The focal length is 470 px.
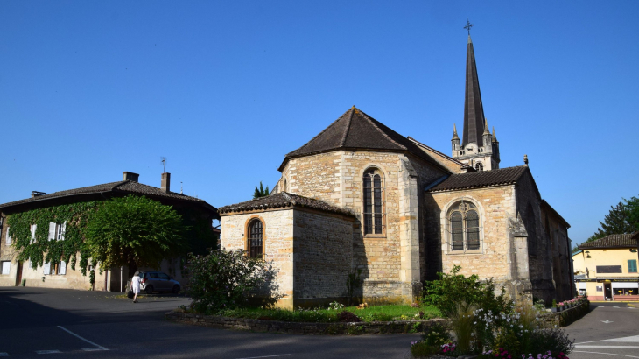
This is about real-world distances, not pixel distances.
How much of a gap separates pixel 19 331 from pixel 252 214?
8.33 meters

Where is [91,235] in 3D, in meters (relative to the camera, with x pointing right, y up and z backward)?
(-12.28, -3.04, -25.28)

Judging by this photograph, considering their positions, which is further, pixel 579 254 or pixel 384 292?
pixel 579 254

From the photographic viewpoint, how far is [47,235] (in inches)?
1283

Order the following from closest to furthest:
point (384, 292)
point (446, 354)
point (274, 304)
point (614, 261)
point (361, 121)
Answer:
point (446, 354), point (274, 304), point (384, 292), point (361, 121), point (614, 261)

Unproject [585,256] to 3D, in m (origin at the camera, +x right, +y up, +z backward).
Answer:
(27.68, -7.98, -48.91)

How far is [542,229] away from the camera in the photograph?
85.3 feet

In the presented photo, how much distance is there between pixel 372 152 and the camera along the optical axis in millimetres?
21547

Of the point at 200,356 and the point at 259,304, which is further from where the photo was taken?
the point at 259,304

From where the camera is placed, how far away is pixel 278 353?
989 centimetres

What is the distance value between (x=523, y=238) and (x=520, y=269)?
1323 mm

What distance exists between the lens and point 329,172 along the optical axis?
2131 centimetres

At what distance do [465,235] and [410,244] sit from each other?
3.33 meters

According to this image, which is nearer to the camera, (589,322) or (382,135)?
(589,322)

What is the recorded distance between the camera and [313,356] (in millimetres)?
9523

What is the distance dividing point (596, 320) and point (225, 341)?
53.7 ft

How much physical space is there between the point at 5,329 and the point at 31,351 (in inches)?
157

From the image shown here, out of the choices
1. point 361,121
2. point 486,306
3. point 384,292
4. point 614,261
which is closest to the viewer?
point 486,306

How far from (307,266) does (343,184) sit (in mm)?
4753

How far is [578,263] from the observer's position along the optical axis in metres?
56.2

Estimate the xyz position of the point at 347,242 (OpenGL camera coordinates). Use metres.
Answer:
(1.22, -2.69, -20.17)

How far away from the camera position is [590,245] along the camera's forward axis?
4812cm

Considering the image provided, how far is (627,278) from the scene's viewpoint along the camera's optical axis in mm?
45906
